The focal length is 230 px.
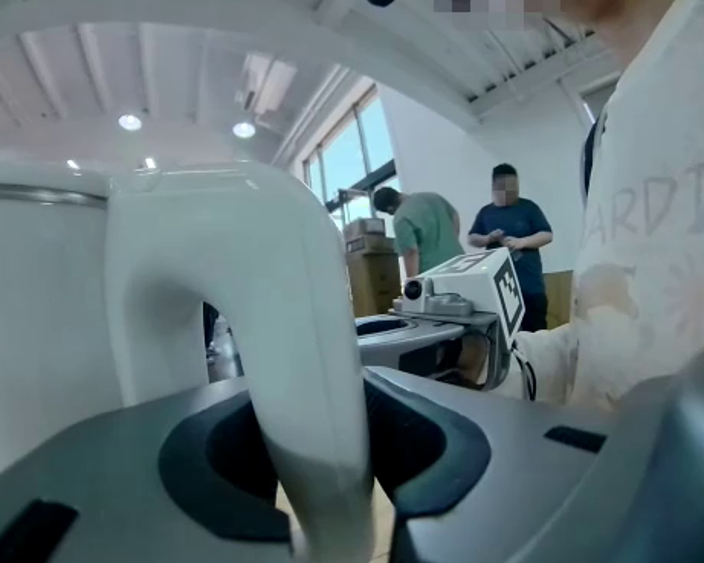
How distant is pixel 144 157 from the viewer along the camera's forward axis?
11.197ft

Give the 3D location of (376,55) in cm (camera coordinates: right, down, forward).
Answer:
(24.0, -155.7, 118.7)

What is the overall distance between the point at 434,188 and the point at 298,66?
3253mm

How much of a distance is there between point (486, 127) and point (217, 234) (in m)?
2.94

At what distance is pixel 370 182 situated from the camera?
3733mm

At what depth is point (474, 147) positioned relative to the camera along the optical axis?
7.199ft

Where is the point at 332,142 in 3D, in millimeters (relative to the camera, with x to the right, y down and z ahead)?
(-353, -2993, 4431)

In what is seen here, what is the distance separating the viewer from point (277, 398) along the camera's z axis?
0.224 ft

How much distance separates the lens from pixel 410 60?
136.3 centimetres

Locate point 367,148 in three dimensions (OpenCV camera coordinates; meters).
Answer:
(0.334, -2.354, 3.740)

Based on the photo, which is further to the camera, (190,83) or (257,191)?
(190,83)

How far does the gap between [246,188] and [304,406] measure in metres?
0.07

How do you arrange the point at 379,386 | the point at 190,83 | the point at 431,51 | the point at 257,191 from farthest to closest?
the point at 190,83 > the point at 431,51 > the point at 379,386 > the point at 257,191

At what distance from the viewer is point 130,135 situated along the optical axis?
2967 millimetres

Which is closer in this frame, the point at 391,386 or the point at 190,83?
the point at 391,386

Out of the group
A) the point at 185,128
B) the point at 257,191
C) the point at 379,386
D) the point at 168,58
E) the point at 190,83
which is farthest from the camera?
the point at 185,128

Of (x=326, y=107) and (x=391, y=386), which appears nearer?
(x=391, y=386)

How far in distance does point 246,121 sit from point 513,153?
515.5 cm

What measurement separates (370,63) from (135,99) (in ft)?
16.14

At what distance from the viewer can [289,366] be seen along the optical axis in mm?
67

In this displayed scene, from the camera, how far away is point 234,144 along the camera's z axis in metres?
4.63

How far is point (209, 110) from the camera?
137.14 inches

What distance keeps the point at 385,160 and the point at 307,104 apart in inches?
85.63
